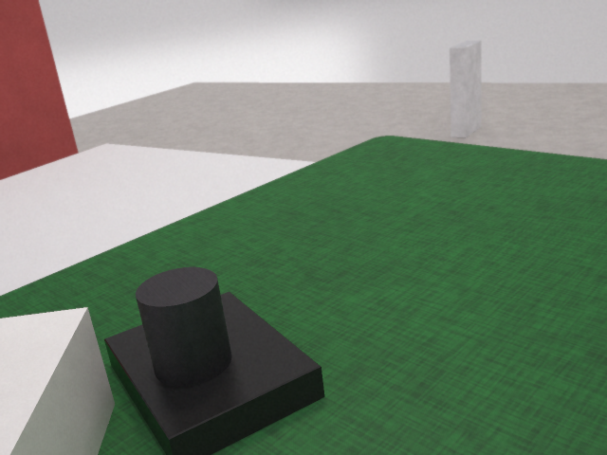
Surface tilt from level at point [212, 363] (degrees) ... 90°
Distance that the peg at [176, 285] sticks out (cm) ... 3.7 cm
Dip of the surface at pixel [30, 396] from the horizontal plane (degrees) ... 0°
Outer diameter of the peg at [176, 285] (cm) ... 3.2 cm
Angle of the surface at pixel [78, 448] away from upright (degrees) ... 0°
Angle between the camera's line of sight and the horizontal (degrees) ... 23°
